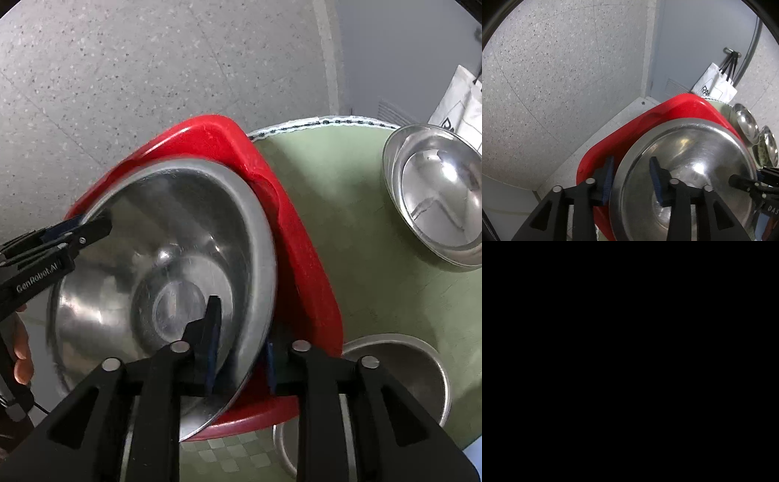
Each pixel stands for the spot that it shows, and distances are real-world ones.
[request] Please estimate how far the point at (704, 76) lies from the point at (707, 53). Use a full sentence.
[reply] As the crow flies, the point at (704, 76) to the point at (707, 53) is 188 mm.
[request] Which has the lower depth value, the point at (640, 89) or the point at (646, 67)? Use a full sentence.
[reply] Comparing how far the point at (640, 89) and the point at (646, 67) are from the camera, the nearer is the point at (646, 67).
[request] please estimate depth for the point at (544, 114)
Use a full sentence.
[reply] The point at (544, 114) is at a depth of 424 mm.
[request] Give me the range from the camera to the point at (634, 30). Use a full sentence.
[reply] The distance from the camera to the point at (634, 30) is 506 mm.
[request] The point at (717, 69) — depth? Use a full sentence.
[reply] In camera coordinates, the point at (717, 69) has a depth of 585 mm.
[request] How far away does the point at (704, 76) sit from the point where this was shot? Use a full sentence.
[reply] The point at (704, 76) sits 699 mm from the camera.
